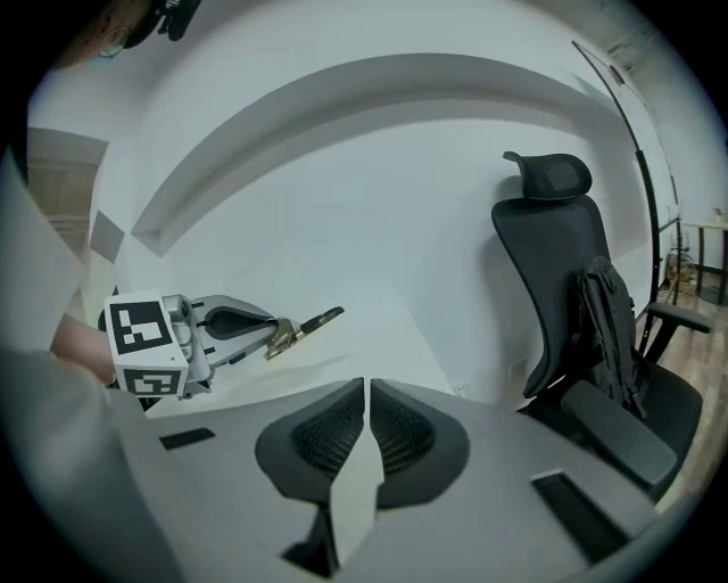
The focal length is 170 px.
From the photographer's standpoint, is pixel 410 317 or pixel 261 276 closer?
pixel 410 317

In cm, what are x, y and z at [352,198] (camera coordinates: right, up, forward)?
(-4.4, 28.7, 49.1)

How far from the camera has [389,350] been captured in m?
0.35

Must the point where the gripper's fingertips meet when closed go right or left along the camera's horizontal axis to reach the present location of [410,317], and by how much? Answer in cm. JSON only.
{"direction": "right", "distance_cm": 13.4}

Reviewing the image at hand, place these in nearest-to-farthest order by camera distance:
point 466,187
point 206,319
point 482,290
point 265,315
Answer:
point 206,319
point 265,315
point 466,187
point 482,290

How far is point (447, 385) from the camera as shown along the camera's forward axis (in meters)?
0.21

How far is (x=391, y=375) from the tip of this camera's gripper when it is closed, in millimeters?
190

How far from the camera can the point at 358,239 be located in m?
0.52

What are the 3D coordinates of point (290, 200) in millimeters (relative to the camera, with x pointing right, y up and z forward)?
(-249, 299, 502)

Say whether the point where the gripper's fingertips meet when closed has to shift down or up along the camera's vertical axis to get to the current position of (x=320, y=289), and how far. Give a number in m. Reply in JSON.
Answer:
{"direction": "up", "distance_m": 0.060}

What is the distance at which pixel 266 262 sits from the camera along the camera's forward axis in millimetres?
547

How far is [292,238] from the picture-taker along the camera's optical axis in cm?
52.6

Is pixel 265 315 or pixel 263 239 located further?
pixel 263 239

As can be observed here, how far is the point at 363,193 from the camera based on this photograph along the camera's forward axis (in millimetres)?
486

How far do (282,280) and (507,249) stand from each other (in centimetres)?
68.5

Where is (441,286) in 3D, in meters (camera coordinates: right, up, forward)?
(0.244, 0.018, 0.530)

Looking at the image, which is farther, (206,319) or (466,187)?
(466,187)

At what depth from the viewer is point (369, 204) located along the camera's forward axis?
0.49 metres

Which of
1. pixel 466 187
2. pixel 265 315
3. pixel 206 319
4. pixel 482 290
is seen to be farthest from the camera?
pixel 482 290

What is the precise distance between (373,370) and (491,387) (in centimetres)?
67.0

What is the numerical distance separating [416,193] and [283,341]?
526mm

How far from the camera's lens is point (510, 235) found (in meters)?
0.36

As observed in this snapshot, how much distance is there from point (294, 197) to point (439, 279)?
54.3 cm

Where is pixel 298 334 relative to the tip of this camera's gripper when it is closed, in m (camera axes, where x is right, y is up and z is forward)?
(-0.094, -0.010, 0.137)

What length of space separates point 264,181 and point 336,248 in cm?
36.4

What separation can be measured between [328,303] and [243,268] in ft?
1.15

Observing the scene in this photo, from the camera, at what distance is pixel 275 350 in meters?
0.22
